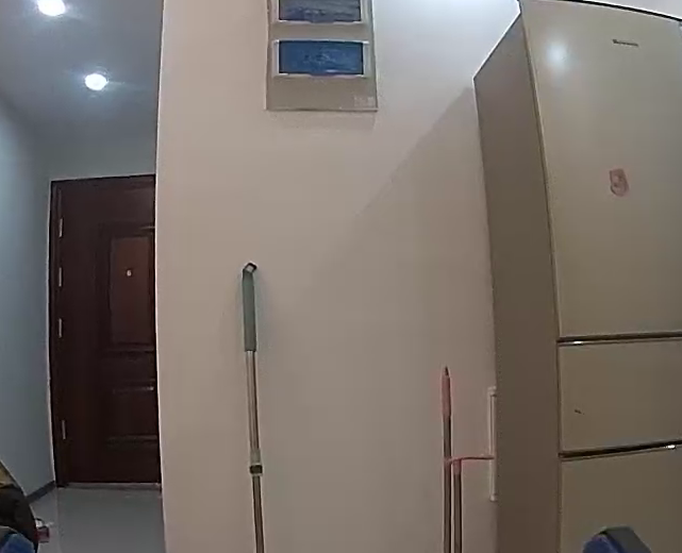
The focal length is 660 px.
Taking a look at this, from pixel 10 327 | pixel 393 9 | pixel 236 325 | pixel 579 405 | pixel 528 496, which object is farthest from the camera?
pixel 10 327

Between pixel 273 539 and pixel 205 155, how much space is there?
1102 mm

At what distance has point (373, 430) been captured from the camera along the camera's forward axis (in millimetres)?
1766

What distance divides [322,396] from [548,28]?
3.698 feet

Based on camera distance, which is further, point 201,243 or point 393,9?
point 393,9

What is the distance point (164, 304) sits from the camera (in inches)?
69.63

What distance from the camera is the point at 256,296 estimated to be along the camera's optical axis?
179.4 centimetres

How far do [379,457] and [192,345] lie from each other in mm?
604

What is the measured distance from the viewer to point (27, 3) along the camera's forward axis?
246.8 centimetres

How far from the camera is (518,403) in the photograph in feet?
5.322

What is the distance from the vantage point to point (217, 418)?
5.691ft

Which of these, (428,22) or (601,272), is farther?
(428,22)

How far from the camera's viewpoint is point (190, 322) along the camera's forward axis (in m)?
1.768

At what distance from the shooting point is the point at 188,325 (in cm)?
176.7

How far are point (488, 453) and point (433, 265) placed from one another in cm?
55.9

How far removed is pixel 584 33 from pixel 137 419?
145.81 inches

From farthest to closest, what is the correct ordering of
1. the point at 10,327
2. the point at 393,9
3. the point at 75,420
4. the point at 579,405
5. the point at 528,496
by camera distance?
1. the point at 75,420
2. the point at 10,327
3. the point at 393,9
4. the point at 528,496
5. the point at 579,405

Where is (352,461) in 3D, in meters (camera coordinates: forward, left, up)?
(1.747, -0.034, -0.505)

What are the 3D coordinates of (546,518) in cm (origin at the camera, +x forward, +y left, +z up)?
(139.6, -48.4, -55.2)

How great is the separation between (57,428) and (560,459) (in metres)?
3.767

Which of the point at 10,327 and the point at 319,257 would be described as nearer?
the point at 319,257

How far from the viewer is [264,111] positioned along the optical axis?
73.52 inches

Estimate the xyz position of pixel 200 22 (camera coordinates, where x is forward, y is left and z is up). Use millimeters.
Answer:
(1885, 422, 791)
